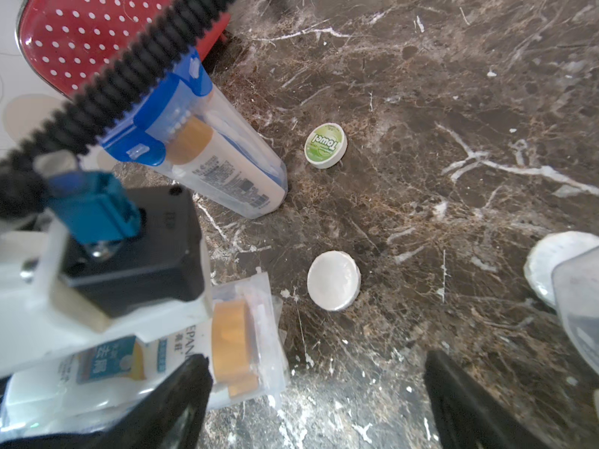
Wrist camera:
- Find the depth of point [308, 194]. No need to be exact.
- 26 cm
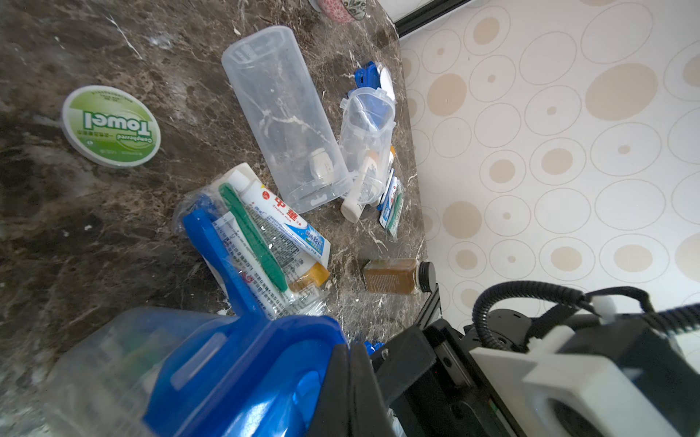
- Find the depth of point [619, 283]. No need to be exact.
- 56 cm
